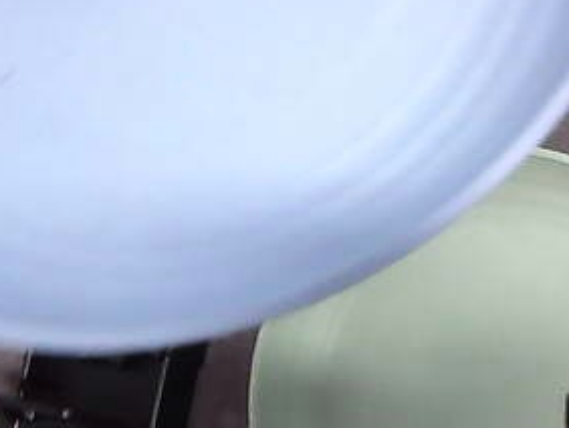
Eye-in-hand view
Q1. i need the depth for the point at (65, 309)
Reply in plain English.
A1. The range from the camera to the point at (65, 309) is 20.1 cm.

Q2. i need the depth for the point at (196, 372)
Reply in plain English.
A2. The range from the camera to the point at (196, 372) is 46.5 cm.

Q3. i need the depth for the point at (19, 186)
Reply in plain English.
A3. The range from the camera to the point at (19, 186) is 22.0 cm.

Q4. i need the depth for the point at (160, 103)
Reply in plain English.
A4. The range from the camera to the point at (160, 103) is 22.2 cm.

